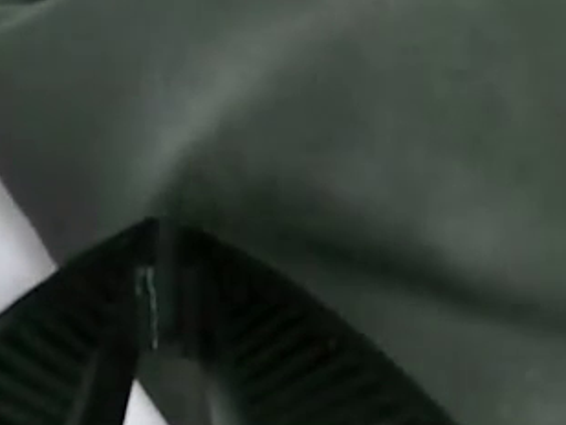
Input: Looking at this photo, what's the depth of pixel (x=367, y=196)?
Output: 0.129 m
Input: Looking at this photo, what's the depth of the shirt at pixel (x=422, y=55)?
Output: 0.122 m
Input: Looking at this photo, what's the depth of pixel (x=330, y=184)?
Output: 0.128 m
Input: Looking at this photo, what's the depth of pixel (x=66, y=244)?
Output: 0.128 m
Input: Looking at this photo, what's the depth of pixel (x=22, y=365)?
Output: 0.098 m
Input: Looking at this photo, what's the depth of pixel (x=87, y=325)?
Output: 0.106 m
